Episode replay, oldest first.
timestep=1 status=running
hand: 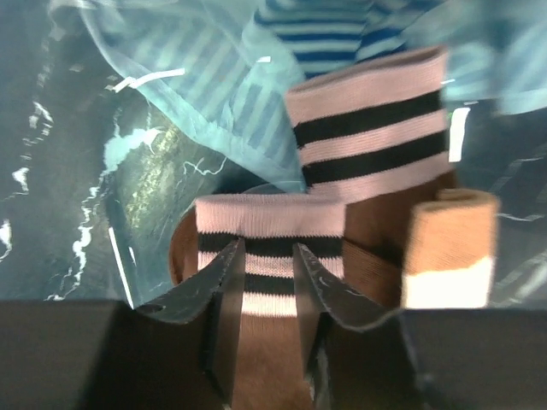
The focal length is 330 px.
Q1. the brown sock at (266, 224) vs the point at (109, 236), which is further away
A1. the point at (109, 236)

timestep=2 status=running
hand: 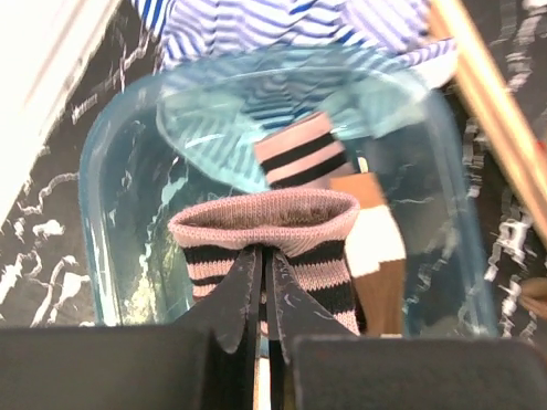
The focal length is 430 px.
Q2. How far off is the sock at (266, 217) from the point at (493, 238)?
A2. 299 millimeters

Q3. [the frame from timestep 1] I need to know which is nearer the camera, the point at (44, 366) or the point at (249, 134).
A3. the point at (44, 366)

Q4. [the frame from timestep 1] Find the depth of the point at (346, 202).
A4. 153 millimeters

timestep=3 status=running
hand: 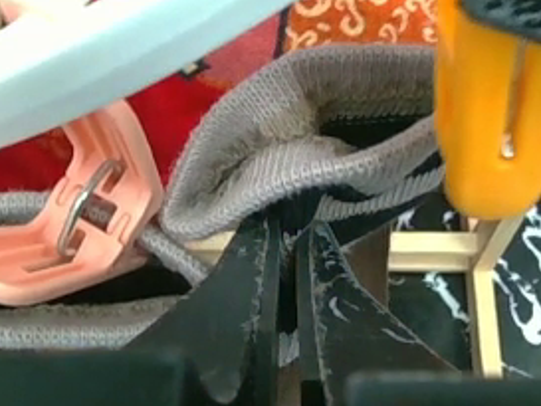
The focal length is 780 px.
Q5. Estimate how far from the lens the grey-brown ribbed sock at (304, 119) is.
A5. 140 millimeters

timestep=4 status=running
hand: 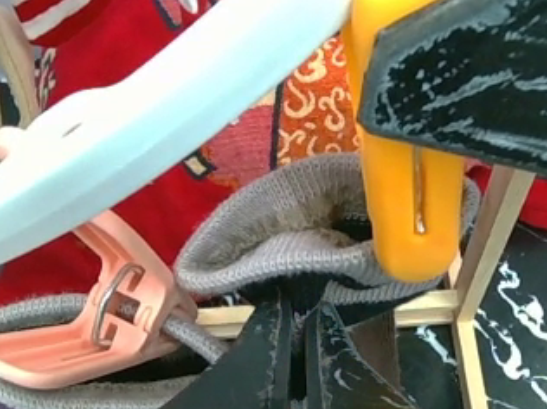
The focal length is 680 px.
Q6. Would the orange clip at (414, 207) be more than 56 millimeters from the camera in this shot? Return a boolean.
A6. true

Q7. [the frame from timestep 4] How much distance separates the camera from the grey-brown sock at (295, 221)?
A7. 142 millimeters

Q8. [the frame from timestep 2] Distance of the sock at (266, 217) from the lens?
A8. 146 millimeters

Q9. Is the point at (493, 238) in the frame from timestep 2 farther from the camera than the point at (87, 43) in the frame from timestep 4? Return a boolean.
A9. false

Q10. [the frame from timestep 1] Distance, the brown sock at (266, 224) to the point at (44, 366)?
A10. 119 millimeters

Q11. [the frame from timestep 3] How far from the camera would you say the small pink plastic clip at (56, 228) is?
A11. 142 millimeters

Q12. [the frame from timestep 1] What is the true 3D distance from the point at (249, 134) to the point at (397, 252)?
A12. 89 millimeters

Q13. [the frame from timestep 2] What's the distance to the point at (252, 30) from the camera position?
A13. 276 millimeters

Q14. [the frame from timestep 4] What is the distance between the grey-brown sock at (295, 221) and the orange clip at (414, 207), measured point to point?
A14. 45 millimeters

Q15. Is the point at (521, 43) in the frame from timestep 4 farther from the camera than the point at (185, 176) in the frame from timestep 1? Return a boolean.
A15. false

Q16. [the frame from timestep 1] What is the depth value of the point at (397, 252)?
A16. 157 millimeters

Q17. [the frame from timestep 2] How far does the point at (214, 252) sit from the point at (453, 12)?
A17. 303 millimeters

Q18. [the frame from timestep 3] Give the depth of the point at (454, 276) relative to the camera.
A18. 507 millimeters

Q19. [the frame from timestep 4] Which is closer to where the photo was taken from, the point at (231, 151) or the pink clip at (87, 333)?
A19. the pink clip at (87, 333)

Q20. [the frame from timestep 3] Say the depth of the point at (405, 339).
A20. 89 millimeters

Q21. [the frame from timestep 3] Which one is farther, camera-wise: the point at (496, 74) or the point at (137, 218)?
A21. the point at (137, 218)

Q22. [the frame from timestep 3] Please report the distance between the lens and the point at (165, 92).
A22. 458 millimeters

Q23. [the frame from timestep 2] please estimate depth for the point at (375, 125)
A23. 344 millimeters

